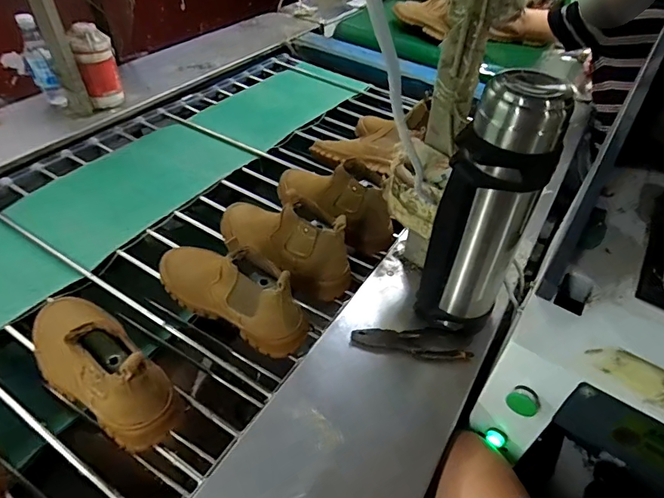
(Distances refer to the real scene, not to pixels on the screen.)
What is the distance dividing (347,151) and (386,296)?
44.1 centimetres

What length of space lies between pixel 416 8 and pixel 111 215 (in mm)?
1546

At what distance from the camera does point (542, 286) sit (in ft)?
1.902

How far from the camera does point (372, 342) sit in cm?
69.5

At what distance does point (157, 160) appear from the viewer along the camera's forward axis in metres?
1.154

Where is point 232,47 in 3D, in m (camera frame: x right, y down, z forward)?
(-0.356, -0.730, 1.621)

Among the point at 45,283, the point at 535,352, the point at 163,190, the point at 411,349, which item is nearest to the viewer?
the point at 535,352

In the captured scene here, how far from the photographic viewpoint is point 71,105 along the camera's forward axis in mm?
1223

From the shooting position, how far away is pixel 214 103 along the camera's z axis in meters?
1.426

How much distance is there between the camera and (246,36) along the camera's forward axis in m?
1.716

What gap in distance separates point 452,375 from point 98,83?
1.155m

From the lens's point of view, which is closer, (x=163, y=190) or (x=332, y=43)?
(x=163, y=190)

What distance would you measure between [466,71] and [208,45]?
4.298ft

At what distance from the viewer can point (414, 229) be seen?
709 millimetres

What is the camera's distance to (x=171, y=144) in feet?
3.959

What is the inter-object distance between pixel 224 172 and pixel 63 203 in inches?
13.93

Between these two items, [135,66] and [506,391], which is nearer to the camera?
[506,391]

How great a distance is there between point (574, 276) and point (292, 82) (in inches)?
45.88

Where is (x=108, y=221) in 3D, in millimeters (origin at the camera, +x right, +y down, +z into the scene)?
(-472, -59, 973)

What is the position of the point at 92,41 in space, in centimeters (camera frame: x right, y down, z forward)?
(-59.7, -52.0, 114.6)

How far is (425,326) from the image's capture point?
0.733 metres

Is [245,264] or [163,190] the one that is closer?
[245,264]

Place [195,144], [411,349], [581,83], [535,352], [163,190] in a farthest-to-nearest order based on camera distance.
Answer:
[581,83]
[195,144]
[163,190]
[411,349]
[535,352]
